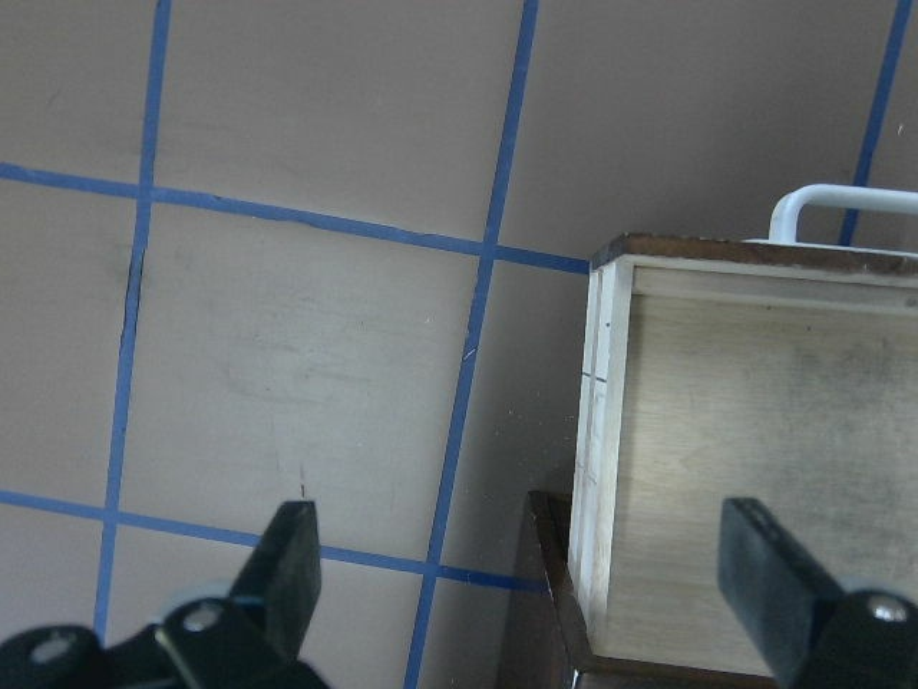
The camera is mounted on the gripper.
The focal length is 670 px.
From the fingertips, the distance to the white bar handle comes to 294 millimetres.
